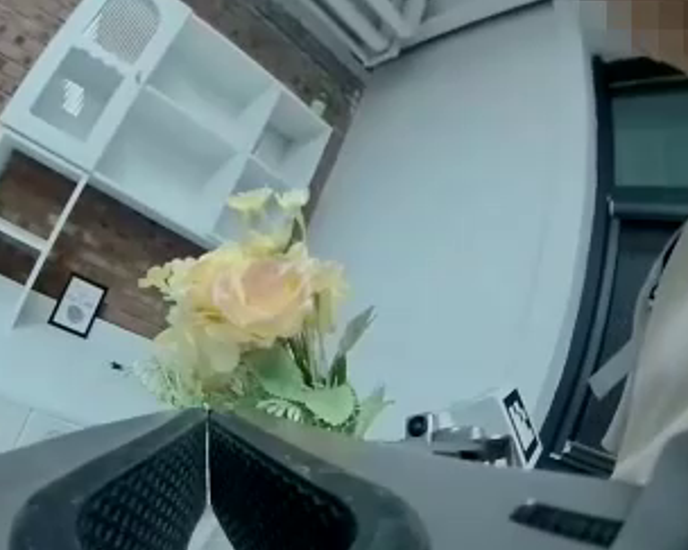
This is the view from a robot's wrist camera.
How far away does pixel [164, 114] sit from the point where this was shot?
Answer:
0.917 m.
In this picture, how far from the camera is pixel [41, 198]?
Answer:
0.814 m.
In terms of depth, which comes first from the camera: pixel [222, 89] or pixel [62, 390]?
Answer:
Pixel [62, 390].
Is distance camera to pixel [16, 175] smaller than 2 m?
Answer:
Yes.
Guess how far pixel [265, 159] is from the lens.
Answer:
1.373 m.
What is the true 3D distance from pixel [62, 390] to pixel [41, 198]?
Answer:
0.721 m.
